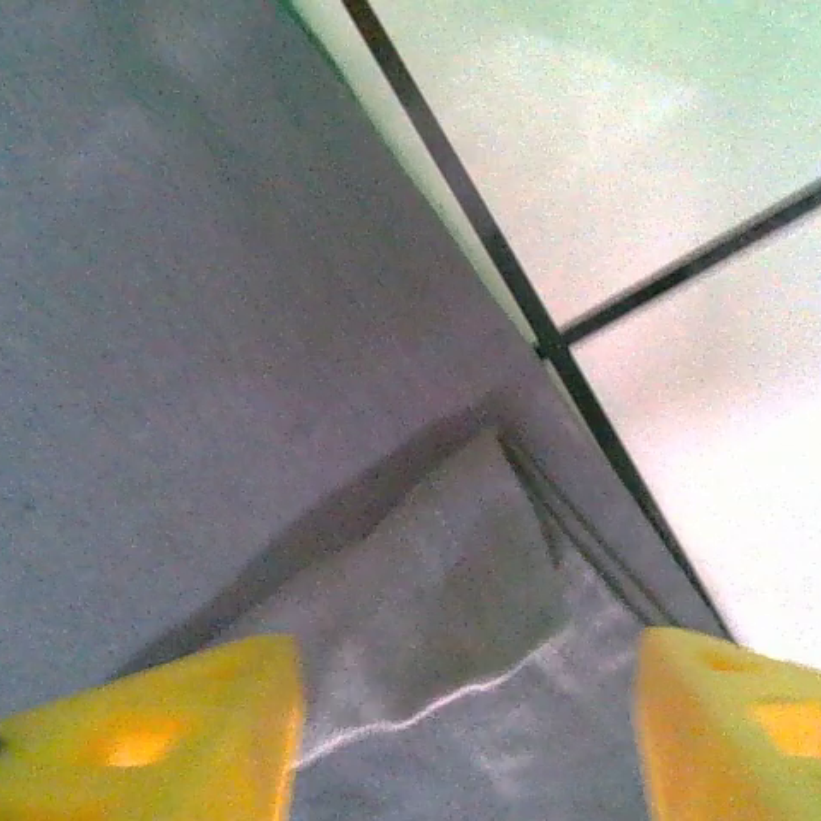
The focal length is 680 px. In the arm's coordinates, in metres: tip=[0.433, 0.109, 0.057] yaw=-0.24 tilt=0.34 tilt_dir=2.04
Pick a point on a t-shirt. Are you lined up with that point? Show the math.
T-shirt: pixel (450, 590)
Going straight down, the gripper lands at: (514, 544)
Error right in the image ≈ -0.014 m
Error up in the image ≈ -0.012 m
Image right, in the arm's axes = (cos(yaw), sin(yaw)) = (cos(-0.24), sin(-0.24)) = (0.971, -0.238)
Image up, in the arm's axes = (-sin(yaw), cos(yaw)) = (0.238, 0.971)
Move = error right × image right + error up × image up = -0.014 × (0.971, -0.238) + (-0.012) × (0.238, 0.971) = (-0.016, -0.008) m
Goal = tip + move = (0.433, 0.109) + (-0.016, -0.008) = (0.417, 0.101) m
Length of the move = √((-0.016)² + (-0.008)²) = 0.018 m
Lined up (within 0.02 m)? 0.018 < 0.02, so yes
